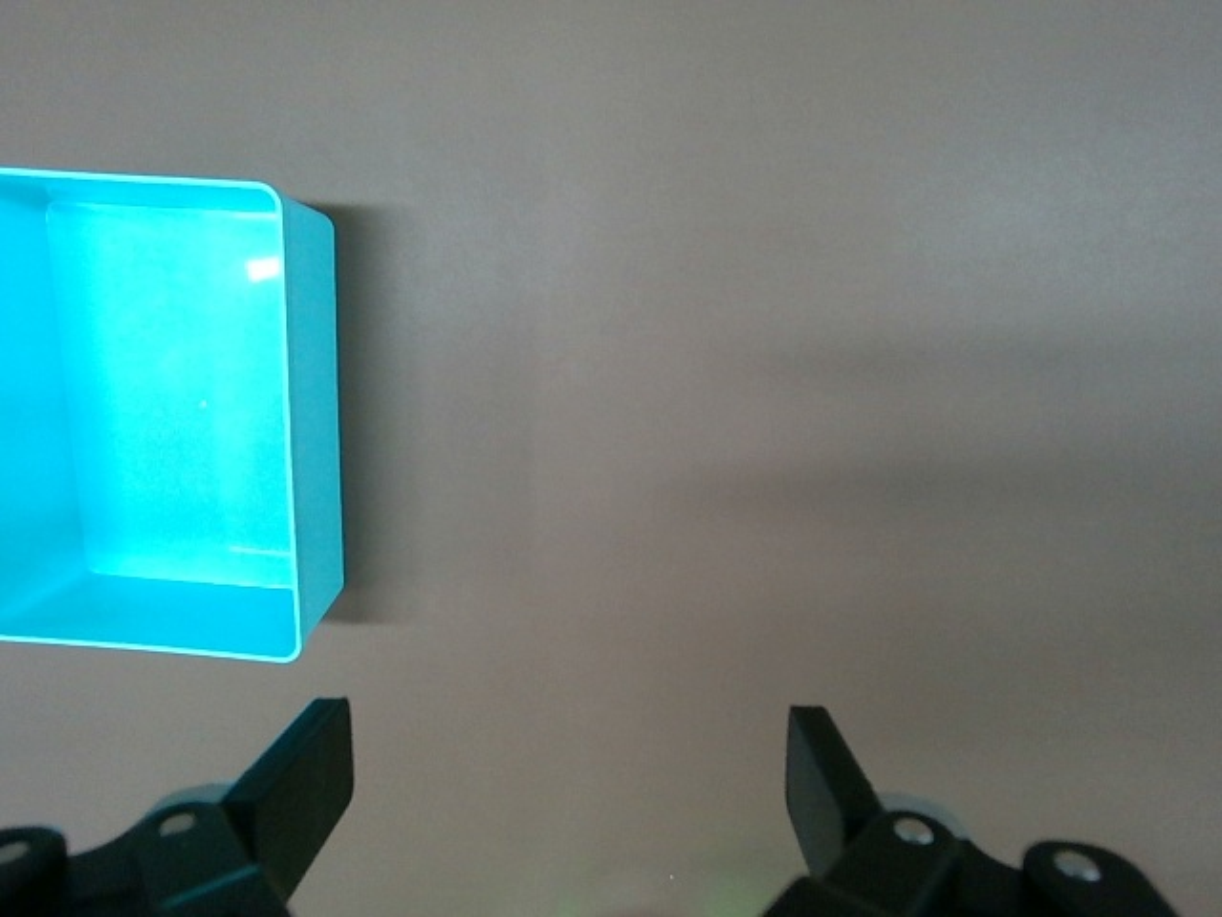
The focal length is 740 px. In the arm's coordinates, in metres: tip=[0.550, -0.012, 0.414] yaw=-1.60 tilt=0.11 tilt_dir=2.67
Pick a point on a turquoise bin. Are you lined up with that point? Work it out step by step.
Turquoise bin: at (316, 423)
Going straight down, the gripper lands at: (629, 445)
Gap right in the picture ≈ -0.220 m
Gap up in the picture ≈ 0.029 m
Picture right, in the arm's axes = (cos(yaw), sin(yaw)) = (cos(-1.60), sin(-1.60)) = (-0.029, -1.000)
Picture up, in the arm's axes = (-sin(yaw), cos(yaw)) = (1.000, -0.029)
Move = gap right * picture right + gap up * picture up = -0.220 * (-0.029, -1.000) + 0.029 * (1.000, -0.029) = (0.035, 0.219) m
Goal = tip + move = (0.550, -0.012) + (0.035, 0.219) = (0.585, 0.207) m
Distance to move = sqrt(0.035^2 + 0.219^2) = 0.222 m
Lined up (within 0.02 m)? 0.222 >= 0.02, so no
